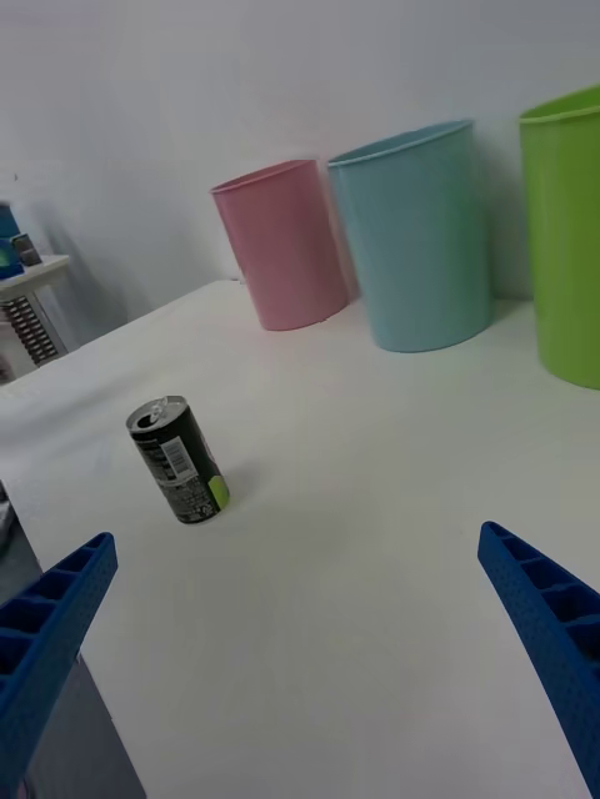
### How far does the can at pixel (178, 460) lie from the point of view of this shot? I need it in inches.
Roughly 15.4 in from the viewpoint.

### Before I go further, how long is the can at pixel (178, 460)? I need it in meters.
0.112 m or so.

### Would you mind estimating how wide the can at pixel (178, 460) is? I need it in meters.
Close to 0.050 m.

